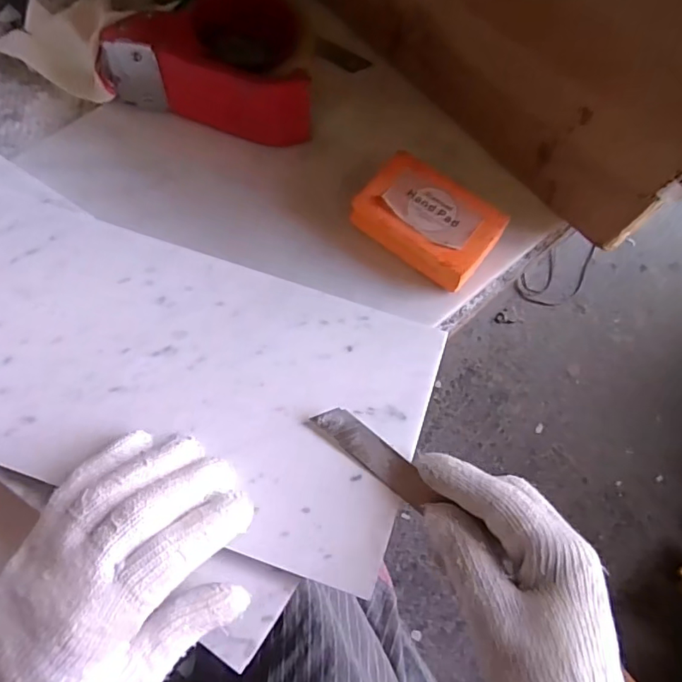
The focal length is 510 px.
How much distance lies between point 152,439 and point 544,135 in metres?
0.320

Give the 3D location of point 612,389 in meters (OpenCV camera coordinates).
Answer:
(0.620, 0.111, 1.169)

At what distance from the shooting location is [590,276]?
4.171 feet

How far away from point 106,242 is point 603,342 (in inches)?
47.05

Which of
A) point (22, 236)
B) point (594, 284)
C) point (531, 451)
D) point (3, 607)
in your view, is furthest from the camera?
point (594, 284)

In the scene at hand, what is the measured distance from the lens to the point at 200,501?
0.250 metres

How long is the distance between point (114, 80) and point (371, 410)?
31.6 cm

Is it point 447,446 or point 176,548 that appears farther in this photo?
point 447,446

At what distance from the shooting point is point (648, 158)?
30.2 cm

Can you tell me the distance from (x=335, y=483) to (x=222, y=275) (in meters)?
0.140

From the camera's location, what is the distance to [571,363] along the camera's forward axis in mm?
1194

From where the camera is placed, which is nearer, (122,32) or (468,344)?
(122,32)

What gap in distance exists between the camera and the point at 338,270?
364 millimetres

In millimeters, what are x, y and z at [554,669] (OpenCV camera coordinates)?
(89, 137, 213)

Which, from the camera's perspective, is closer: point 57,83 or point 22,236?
point 22,236

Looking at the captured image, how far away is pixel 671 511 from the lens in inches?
42.12

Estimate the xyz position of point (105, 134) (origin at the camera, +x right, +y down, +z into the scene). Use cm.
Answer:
(-18.6, -16.3, 40.3)

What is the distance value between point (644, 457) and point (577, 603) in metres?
1.077

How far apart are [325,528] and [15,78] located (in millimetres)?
443

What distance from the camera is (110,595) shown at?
21.3 cm

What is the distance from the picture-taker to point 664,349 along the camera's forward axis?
1.199m

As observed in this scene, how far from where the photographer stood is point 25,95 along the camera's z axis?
1.391ft

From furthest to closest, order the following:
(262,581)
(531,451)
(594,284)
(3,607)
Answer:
(594,284) > (531,451) > (262,581) > (3,607)
